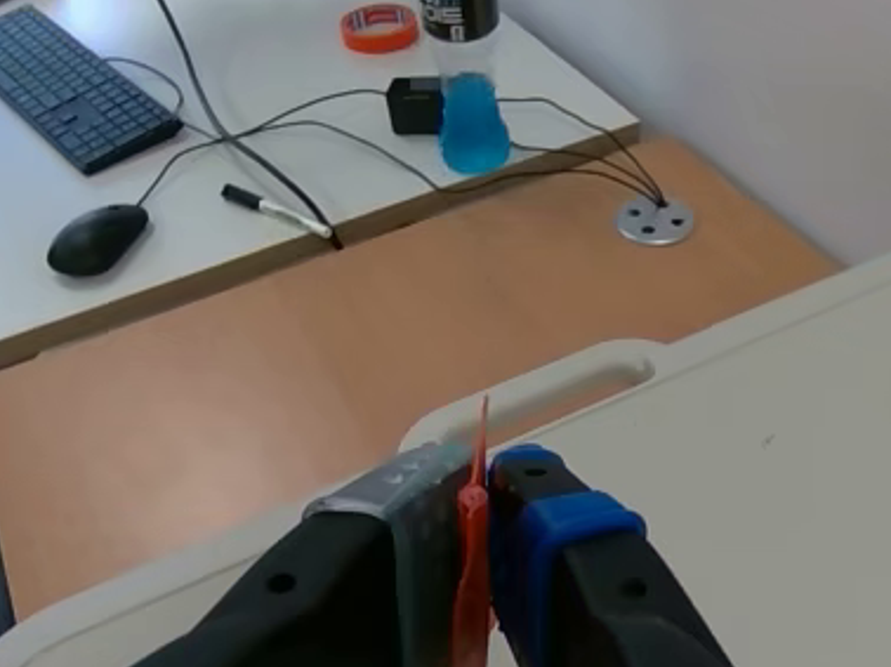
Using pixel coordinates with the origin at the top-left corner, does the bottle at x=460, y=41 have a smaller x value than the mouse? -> no
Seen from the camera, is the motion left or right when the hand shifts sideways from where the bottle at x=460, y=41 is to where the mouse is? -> left
